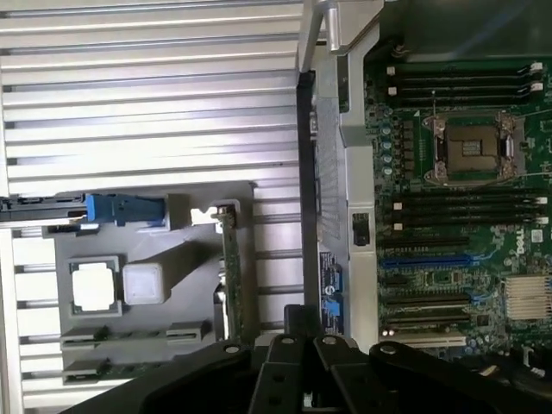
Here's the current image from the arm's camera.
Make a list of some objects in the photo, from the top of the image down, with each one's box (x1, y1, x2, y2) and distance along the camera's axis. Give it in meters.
green computer motherboard: [365, 59, 552, 359], 0.353 m
gray fixture plate: [54, 182, 257, 367], 0.367 m
white plastic block: [122, 263, 171, 305], 0.229 m
silver heat sink: [505, 275, 552, 320], 0.351 m

